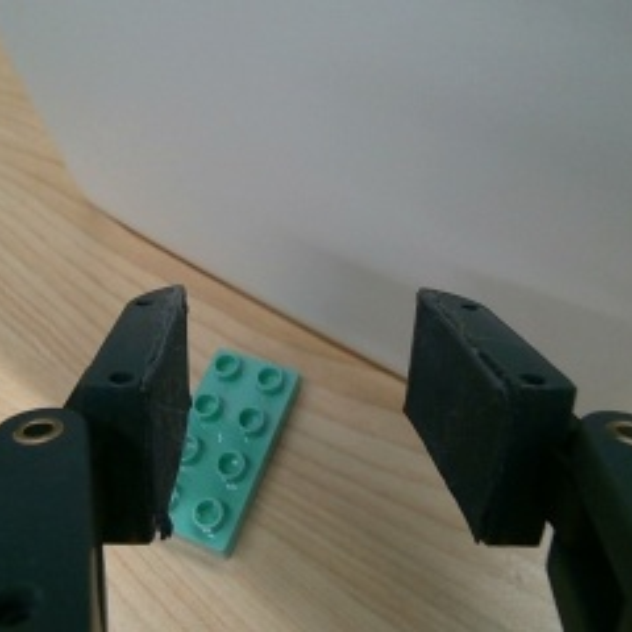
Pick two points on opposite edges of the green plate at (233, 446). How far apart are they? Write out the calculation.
True span ≈ 6.3 cm
Edge pixels: (186, 539), (261, 359)
Apparent span = √((261 - 186)² + (539 - 359)²) = 195 px
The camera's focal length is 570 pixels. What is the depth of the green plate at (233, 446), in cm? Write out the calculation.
Depth = focal length · true span / apparent span = 570 · 6.3 / 195 = 18.4 cm
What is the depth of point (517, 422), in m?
0.07
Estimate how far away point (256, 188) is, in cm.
16.4
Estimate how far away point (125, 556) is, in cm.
17.8
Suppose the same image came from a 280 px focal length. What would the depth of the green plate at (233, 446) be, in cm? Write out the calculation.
Depth = focal length · true span / apparent span = 280 · 6.3 / 195 = 9.0 cm
